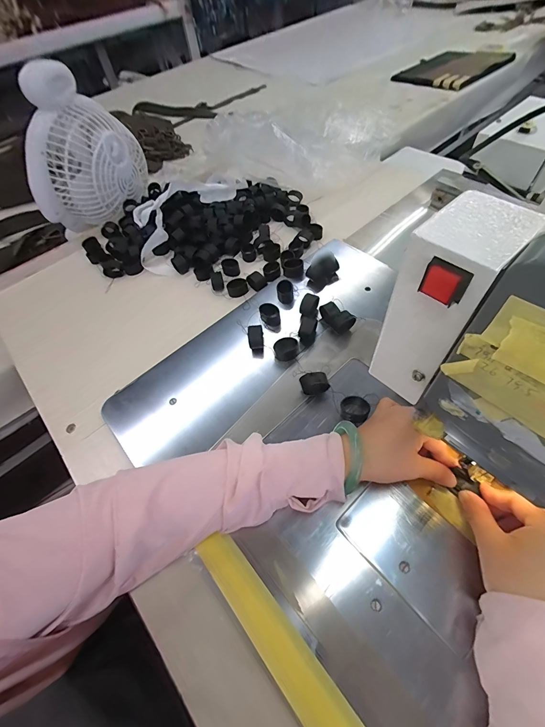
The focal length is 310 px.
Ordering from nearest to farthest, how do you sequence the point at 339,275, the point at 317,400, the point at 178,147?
the point at 317,400 < the point at 339,275 < the point at 178,147

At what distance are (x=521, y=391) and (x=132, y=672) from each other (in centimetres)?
44.1

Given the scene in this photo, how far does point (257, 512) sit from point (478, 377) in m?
0.21

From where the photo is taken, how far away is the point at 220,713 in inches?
9.65

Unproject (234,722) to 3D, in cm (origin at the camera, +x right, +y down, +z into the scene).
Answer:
(-2.9, 27.6, 24.2)

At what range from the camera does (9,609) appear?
0.20 m

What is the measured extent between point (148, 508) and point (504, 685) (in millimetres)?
273

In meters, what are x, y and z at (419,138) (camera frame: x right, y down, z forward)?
(0.472, -0.725, 1.011)

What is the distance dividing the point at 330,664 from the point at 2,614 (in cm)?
23.7

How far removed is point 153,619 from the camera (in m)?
0.28

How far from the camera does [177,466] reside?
279 millimetres

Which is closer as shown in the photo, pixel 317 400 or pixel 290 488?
pixel 290 488

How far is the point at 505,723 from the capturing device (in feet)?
0.65

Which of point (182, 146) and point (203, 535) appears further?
point (182, 146)

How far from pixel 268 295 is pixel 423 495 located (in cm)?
32.2

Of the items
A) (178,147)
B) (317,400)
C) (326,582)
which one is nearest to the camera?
(326,582)

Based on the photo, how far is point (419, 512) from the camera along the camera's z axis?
30.0cm

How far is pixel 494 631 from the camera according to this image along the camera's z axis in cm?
21.8

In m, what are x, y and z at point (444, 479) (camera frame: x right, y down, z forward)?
(0.163, 0.110, 0.297)

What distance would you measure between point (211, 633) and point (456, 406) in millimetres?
274

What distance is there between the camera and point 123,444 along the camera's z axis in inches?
15.97

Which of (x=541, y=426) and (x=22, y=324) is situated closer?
(x=541, y=426)

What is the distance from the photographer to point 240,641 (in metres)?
0.27
